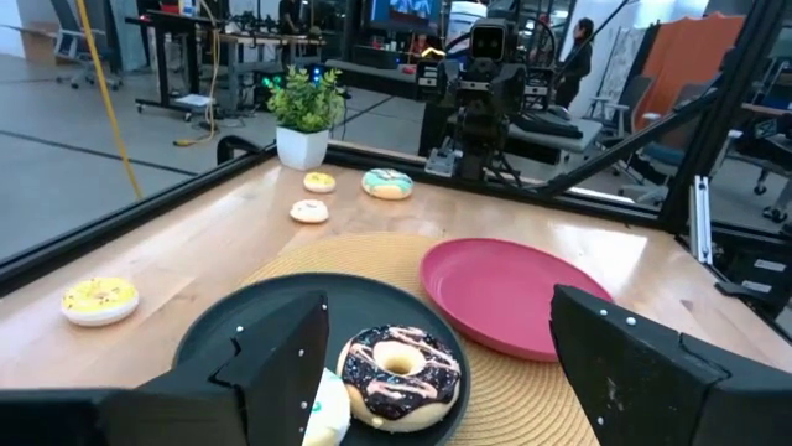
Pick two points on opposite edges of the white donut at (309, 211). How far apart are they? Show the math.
Physical size: about 4.9 cm
Edge pixels: (290, 211), (328, 211)
Size in pixels = 328 - 290 = 38 px
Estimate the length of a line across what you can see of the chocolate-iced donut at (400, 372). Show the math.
Physical size: about 7.6 cm
Edge pixels: (342, 379), (459, 379)
Size in pixels = 459 - 342 = 117 px
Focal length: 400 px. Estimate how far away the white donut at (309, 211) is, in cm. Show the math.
Depth = focal length * physical size / size in pixels = 400 * 4.9 / 38 = 51.6 cm
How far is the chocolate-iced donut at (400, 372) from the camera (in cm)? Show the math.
Depth = focal length * physical size / size in pixels = 400 * 7.6 / 117 = 26.0 cm
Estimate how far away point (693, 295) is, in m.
0.499
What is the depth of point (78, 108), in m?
3.887
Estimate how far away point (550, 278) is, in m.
0.453
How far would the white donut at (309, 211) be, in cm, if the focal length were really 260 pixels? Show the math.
Depth = focal length * physical size / size in pixels = 260 * 4.9 / 38 = 33.5 cm
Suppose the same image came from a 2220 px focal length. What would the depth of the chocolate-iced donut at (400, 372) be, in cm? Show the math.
Depth = focal length * physical size / size in pixels = 2220 * 7.6 / 117 = 144.2 cm
